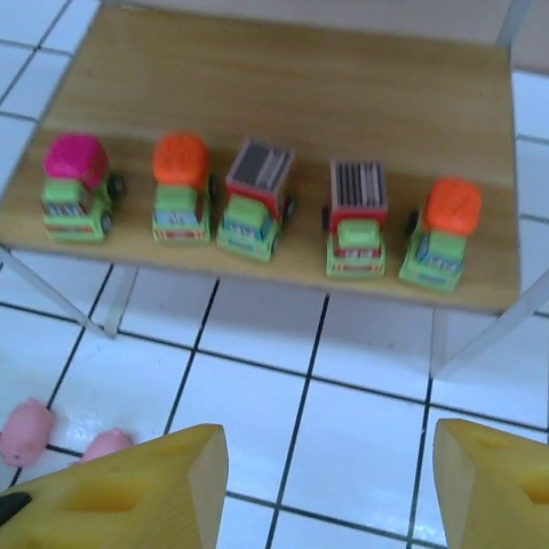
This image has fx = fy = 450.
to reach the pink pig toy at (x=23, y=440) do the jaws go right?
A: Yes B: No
B
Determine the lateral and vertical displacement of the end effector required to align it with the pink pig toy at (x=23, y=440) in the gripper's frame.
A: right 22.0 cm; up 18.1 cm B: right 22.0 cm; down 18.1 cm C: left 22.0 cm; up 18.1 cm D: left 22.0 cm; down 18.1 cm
D
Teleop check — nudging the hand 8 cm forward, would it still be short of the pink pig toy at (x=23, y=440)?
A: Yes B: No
A
